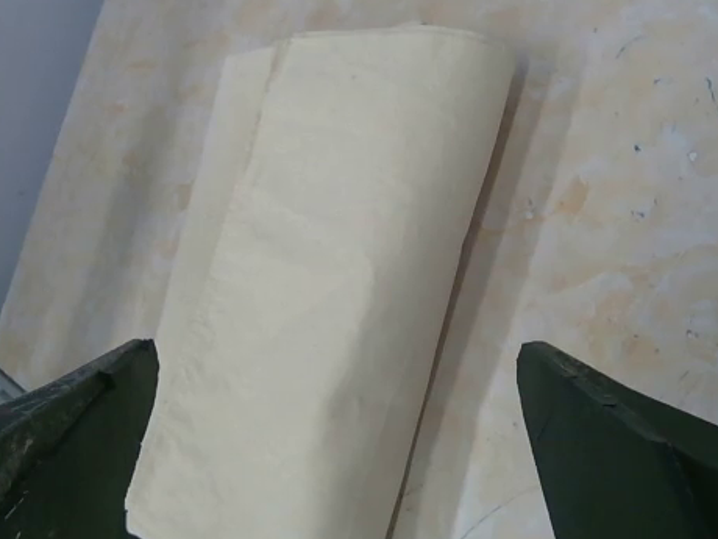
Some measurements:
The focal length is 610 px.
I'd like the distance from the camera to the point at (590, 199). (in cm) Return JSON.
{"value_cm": 31}
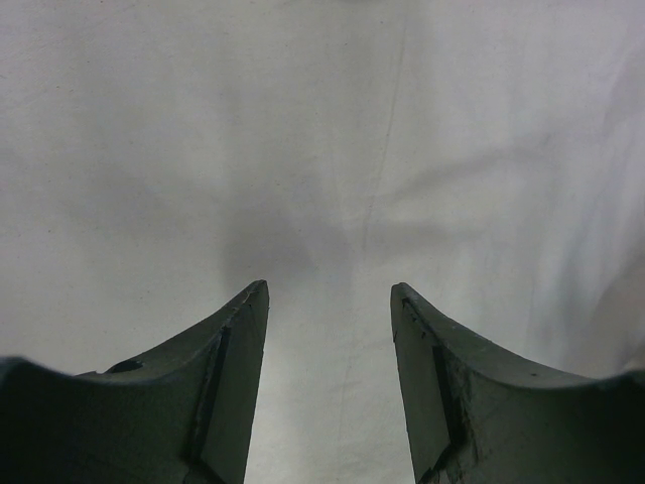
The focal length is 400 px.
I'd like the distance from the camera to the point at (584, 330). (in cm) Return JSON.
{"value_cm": 29}
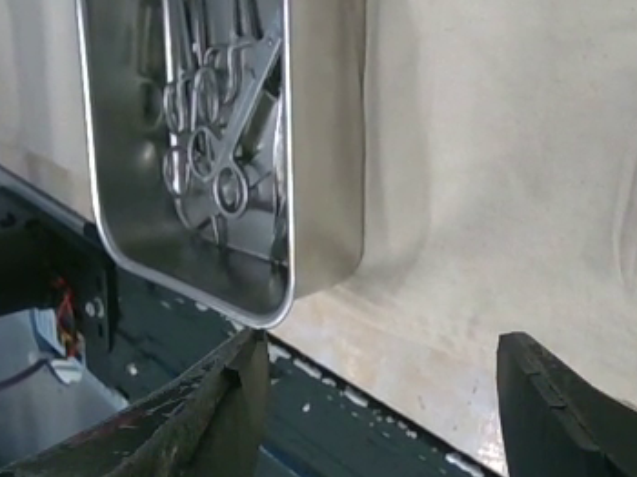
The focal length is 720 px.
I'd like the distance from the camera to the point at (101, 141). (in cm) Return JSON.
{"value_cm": 38}
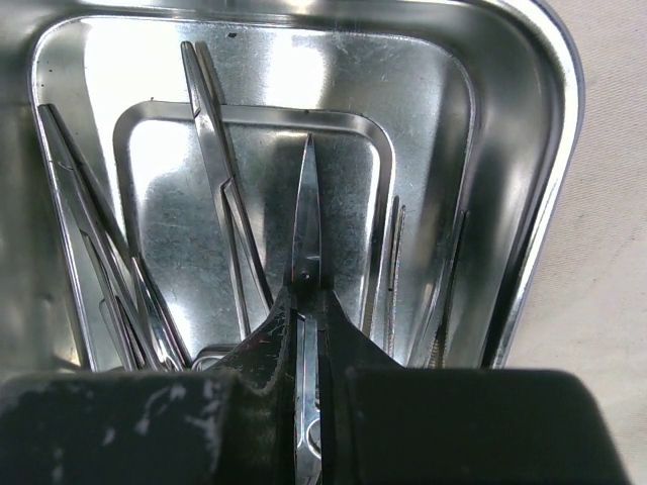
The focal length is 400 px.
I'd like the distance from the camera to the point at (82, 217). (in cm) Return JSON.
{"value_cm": 14}
